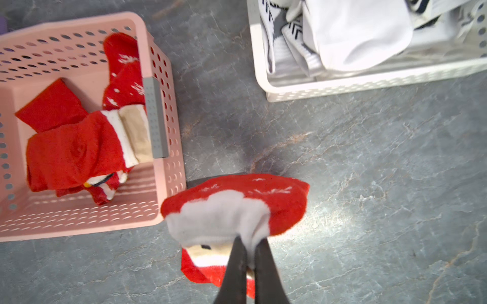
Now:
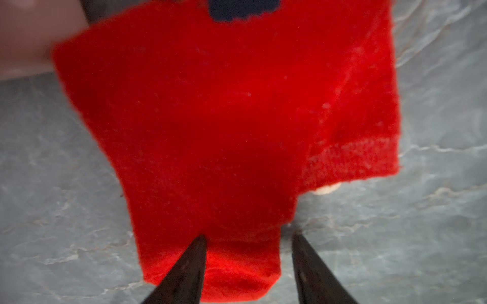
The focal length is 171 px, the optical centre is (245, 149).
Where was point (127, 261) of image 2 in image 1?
[172, 266]
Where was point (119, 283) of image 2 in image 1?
[164, 281]
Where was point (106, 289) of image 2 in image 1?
[156, 287]
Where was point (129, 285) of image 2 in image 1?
[169, 283]
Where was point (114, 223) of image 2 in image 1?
[173, 246]
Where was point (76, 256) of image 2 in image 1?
[150, 265]
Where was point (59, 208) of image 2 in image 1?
[154, 239]
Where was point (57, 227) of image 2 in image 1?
[149, 248]
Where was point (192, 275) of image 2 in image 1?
on the gripper
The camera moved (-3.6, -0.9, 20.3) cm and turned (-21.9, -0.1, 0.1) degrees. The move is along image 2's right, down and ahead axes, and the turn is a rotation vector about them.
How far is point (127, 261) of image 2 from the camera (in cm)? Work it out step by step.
Match in image 1: (172, 266)
Lens distortion: small, but non-square pixels can throw off triangulation
Estimated depth: about 11.3 cm
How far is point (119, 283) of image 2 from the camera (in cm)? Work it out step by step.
Match in image 1: (164, 281)
Lens distortion: small, but non-square pixels can throw off triangulation
Estimated depth: about 12.4 cm
